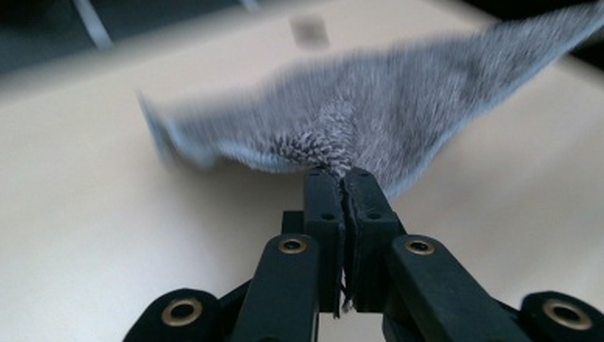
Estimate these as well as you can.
point (506, 213) distance from viewpoint	10.6 inches
camera depth of point (245, 241)	9.4 inches
point (262, 271) camera depth	2.6 inches
point (598, 257) z distance from camera	9.8 inches
camera range to point (133, 257)	8.9 inches
